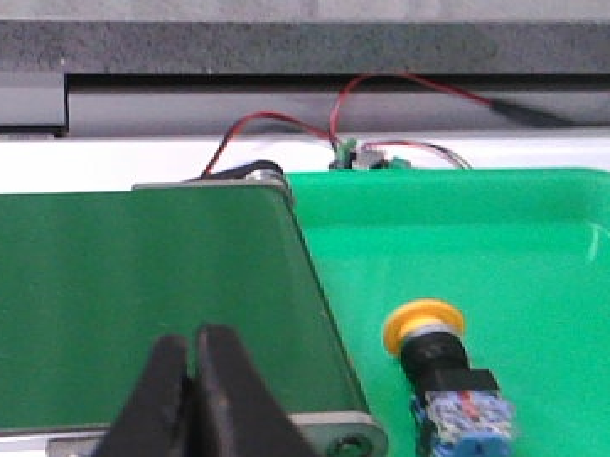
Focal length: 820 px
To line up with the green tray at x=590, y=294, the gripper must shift right.
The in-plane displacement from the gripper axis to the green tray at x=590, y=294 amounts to 20 centimeters right and 13 centimeters down.
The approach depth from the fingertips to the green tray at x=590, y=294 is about 26 centimeters.
